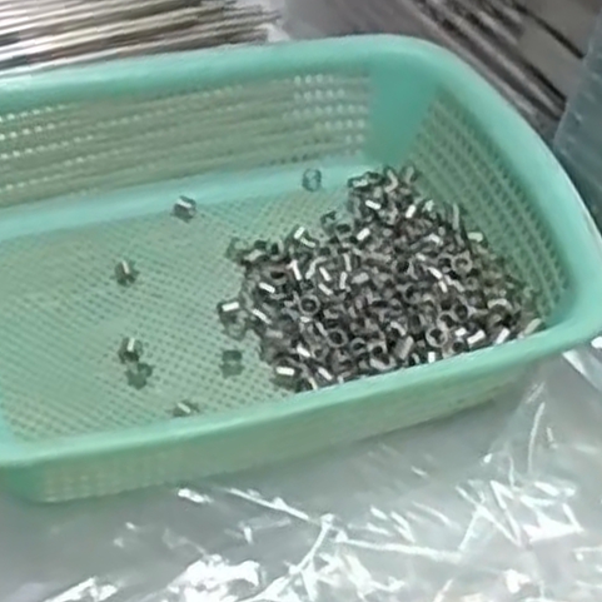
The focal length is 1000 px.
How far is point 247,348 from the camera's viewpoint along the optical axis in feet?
1.565

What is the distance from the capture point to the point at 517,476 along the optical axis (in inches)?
16.50

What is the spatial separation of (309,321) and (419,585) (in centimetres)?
15.1

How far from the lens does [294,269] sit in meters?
0.511

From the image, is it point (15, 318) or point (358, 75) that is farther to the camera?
point (358, 75)

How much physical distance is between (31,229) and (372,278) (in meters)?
0.177

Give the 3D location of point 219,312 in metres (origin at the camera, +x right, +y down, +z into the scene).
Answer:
(-0.040, 0.006, 0.489)

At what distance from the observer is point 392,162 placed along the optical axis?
1.847ft

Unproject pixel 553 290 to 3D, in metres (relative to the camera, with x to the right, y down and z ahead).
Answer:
(0.114, -0.004, 0.455)

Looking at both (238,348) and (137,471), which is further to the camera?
(238,348)

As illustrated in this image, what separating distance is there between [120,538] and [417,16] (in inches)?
14.48

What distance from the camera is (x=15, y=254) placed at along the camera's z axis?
1.661ft

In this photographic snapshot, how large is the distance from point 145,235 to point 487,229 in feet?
0.577

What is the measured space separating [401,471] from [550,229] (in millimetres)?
131

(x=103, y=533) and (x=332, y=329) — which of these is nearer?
(x=103, y=533)

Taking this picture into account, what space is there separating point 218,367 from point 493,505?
0.462 feet

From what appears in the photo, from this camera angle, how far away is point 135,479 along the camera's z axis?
41.3 cm

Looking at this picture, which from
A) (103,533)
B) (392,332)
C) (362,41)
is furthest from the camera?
(362,41)

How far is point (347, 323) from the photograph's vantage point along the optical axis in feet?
1.559

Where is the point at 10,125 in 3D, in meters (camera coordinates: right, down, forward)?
(-0.140, -0.084, 0.485)

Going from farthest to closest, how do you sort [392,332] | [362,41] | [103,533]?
[362,41]
[392,332]
[103,533]

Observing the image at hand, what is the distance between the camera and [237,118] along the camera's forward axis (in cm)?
53.4

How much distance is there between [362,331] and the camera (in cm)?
47.2
